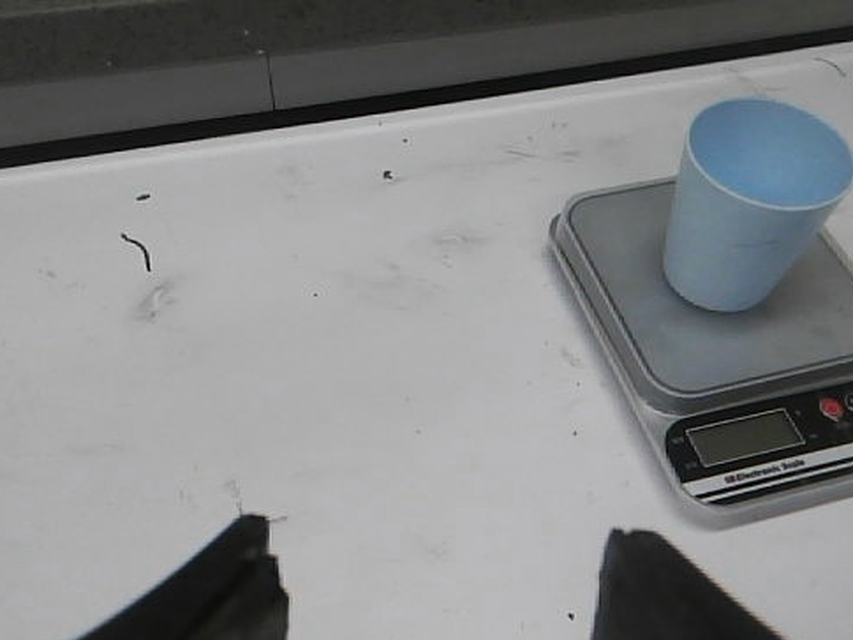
Would panning the wrist camera slightly right bring the cup nearer the image centre?
yes

Should a planner that only sees the right half of the picture be able to grasp the scale @ [776, 406]?
yes

To slip past the cup without contact, should the gripper travel along the left or right part of the frame?
left

